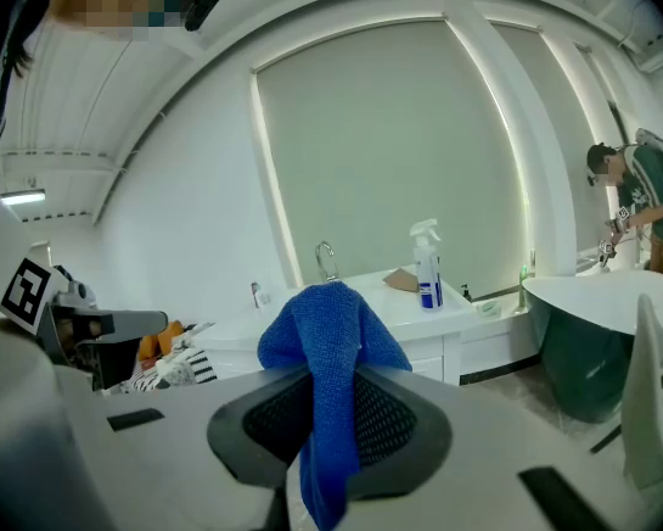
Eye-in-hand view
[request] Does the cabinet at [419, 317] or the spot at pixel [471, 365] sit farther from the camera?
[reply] The spot at pixel [471, 365].
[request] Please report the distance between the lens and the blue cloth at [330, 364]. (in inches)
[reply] ~3.3 in.
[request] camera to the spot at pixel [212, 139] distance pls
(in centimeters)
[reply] ~104.0 cm.
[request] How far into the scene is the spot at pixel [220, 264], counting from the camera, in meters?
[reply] ~1.175 m.
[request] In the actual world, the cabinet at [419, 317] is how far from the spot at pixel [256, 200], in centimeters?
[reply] ~103.4 cm.
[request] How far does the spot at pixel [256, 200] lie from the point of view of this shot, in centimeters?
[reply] ~102.0 cm.
